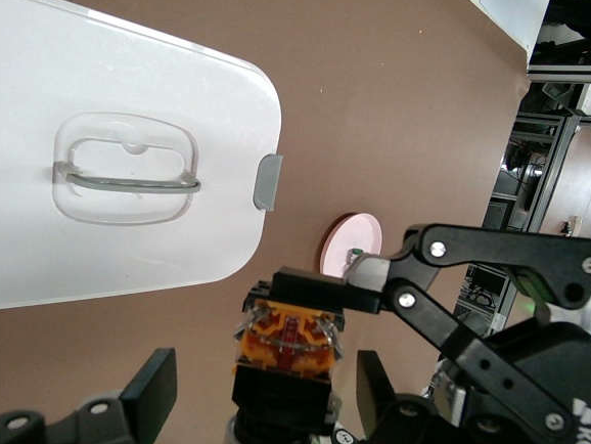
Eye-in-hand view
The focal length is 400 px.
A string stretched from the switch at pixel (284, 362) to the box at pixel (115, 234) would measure twenty-eight centimetres.
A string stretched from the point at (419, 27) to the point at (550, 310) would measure seventy-seven centimetres.
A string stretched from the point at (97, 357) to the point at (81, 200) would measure thirty-one centimetres.
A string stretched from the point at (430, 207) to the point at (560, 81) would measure fifty-four centimetres.
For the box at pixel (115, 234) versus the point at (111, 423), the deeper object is the box at pixel (115, 234).
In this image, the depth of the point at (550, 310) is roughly seventeen centimetres.
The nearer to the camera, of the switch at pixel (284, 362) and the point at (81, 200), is the switch at pixel (284, 362).
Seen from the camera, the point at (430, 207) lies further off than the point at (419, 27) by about twenty-five centimetres.
